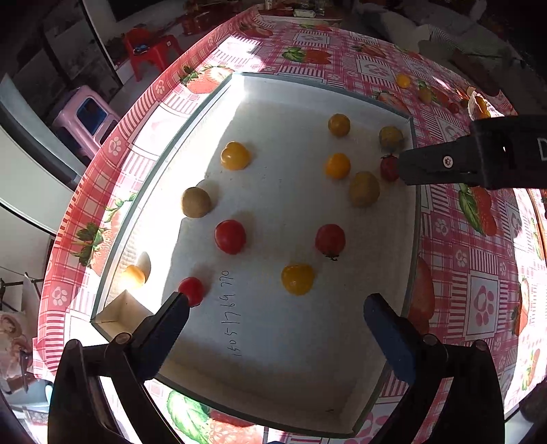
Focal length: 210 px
Let me check the distance from the tray at (415, 219) to the yellow tomato at (297, 279).
(a) 10 cm
(b) 6 cm
=> a
What's the range from the camera to the spot at (164, 161)?
(a) 5 cm
(b) 3 cm
(c) 15 cm
(d) 9 cm
=> c
Which of the spot at (338, 196) or the yellow tomato at (297, 279) is the shorter distance from the camera?
(a) the spot at (338, 196)
(b) the yellow tomato at (297, 279)
=> b
the depth at the spot at (383, 86)?
(a) 6 cm
(b) 23 cm
(c) 12 cm
(d) 3 cm
=> b
Would you say the tray at (415, 219) is behind the spot at (184, 315), depth-wise, from the camera's view?
(a) No
(b) Yes
=> b
Would the spot at (294, 120) be farther from the viewpoint than the spot at (410, 272)?
(a) No
(b) Yes
=> b
How far does the spot at (179, 184) sit from the spot at (294, 120)?
(a) 24 cm
(b) 13 cm
=> b
I'd like to know the distance between the spot at (184, 315) and the spot at (383, 86).
(a) 37 cm
(b) 7 cm
(c) 21 cm
(d) 12 cm
=> a
